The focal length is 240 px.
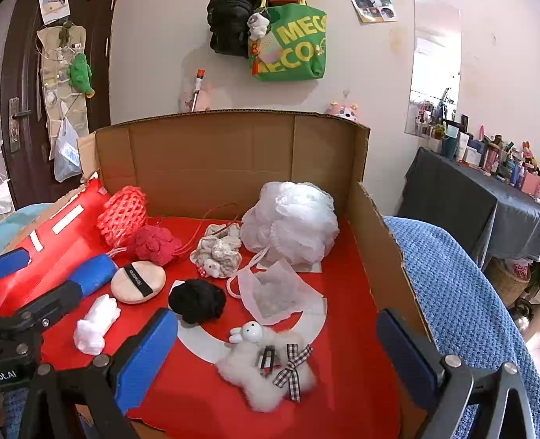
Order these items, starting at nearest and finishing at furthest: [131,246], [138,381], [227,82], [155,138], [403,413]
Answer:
[138,381]
[403,413]
[131,246]
[155,138]
[227,82]

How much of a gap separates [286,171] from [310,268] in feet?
0.37

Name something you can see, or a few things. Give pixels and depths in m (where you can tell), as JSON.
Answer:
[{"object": "fluffy white plush rabbit", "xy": [268, 365], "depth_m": 0.129}, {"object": "white mesh bath pouf", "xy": [290, 223]}]

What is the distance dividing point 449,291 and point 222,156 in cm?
29.5

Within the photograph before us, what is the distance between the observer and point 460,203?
26.13 inches

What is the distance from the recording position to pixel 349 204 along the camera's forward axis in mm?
260

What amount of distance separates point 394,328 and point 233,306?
13.3 centimetres

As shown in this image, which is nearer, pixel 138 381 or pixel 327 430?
pixel 138 381

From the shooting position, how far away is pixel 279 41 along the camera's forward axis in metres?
0.80

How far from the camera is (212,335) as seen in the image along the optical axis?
0.16 meters

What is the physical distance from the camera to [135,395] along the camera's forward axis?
0.186 feet

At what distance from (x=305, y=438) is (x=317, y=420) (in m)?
0.01

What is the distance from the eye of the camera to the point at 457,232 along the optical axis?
0.67 meters

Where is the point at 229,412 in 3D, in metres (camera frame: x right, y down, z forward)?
(-0.025, 0.112, 0.107)

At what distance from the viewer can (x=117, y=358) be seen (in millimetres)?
61

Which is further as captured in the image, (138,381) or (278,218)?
(278,218)

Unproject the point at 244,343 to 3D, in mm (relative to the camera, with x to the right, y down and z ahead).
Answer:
(-17, 80, 140)

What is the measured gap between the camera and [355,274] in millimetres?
197
